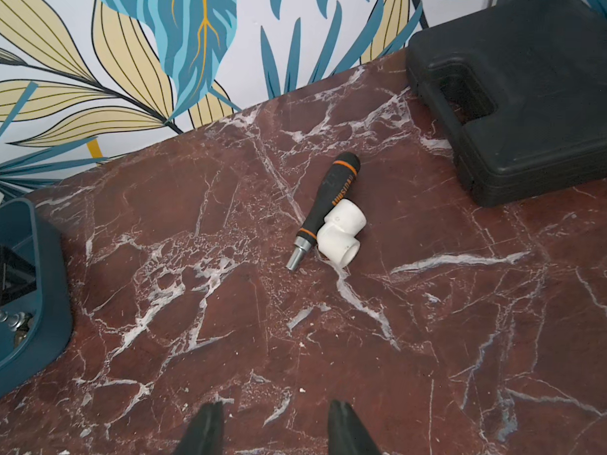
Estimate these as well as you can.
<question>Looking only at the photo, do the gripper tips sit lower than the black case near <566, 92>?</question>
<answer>yes</answer>
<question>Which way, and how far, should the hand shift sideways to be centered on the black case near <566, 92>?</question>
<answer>right: 28.7cm</answer>
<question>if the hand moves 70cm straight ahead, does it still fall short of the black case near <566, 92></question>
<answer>no</answer>
